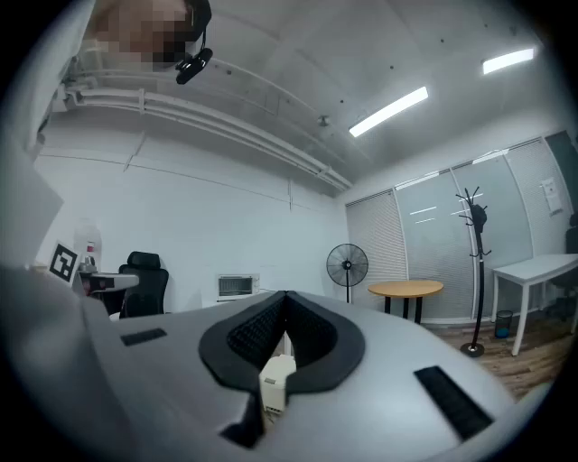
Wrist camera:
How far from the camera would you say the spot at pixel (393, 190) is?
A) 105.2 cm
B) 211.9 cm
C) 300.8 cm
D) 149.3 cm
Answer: B
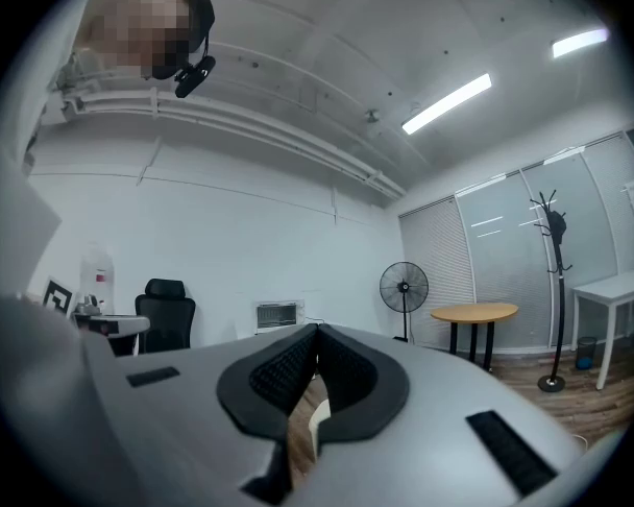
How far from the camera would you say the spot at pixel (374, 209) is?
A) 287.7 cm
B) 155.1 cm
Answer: A
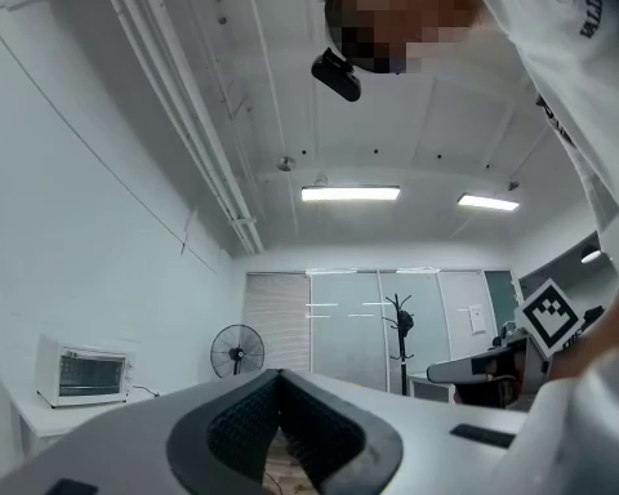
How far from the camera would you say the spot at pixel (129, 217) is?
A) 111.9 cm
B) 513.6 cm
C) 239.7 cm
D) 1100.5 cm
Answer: A
